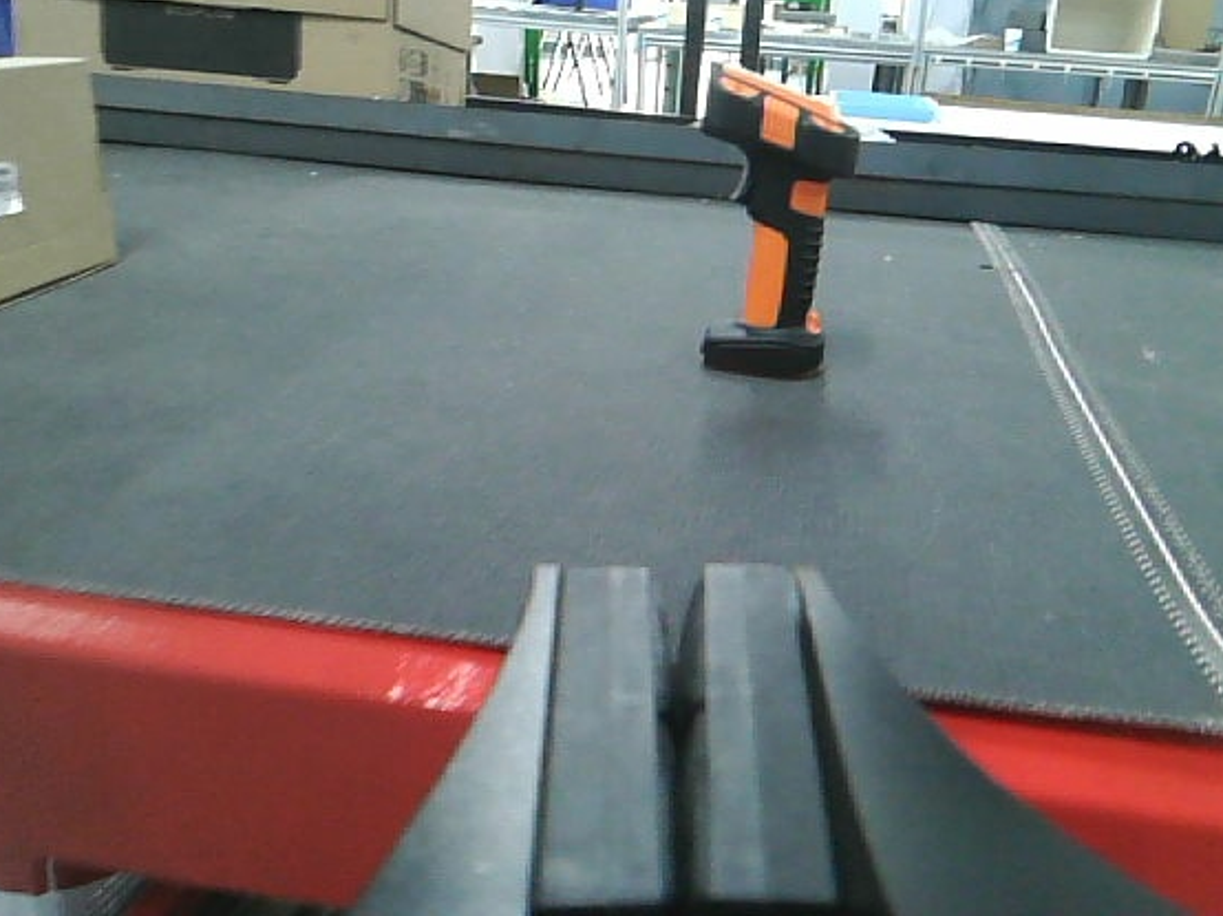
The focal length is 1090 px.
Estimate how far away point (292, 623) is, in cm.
37.8
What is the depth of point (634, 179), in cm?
122.7
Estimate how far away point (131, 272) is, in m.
0.82
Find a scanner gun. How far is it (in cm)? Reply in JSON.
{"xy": [778, 217], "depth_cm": 60.9}
